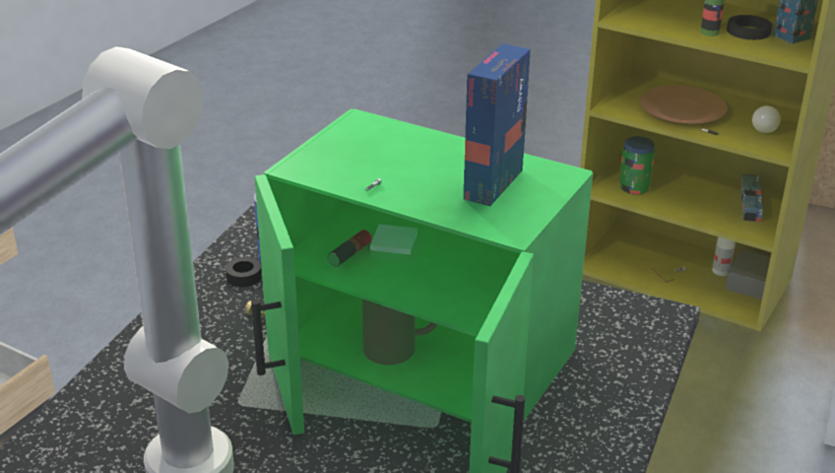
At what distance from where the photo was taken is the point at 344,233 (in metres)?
1.598

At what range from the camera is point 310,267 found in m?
1.526

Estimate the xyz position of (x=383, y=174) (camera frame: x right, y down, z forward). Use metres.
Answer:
(-0.042, -0.077, 1.456)

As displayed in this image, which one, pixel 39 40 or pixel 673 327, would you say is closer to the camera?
pixel 673 327

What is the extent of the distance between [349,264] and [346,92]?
301.9 cm

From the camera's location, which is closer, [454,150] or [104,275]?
[454,150]

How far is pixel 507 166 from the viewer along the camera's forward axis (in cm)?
141.0

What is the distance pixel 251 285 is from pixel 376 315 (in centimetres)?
28.4

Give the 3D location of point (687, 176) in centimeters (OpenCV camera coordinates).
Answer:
(78.8, -17.4, 340.0)

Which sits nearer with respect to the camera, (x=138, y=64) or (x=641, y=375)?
(x=138, y=64)

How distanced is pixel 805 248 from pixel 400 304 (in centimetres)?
244.4

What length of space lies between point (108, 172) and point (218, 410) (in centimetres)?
260.0

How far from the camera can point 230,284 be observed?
174.2 cm

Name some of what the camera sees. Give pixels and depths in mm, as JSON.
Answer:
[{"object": "tile", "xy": [394, 238], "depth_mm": 1571}, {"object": "battery", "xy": [350, 247], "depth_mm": 1534}]

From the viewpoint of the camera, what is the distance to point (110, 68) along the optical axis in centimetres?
112.0

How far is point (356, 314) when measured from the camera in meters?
1.671

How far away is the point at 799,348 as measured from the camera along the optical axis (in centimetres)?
316.1

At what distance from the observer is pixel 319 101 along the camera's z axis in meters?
4.421
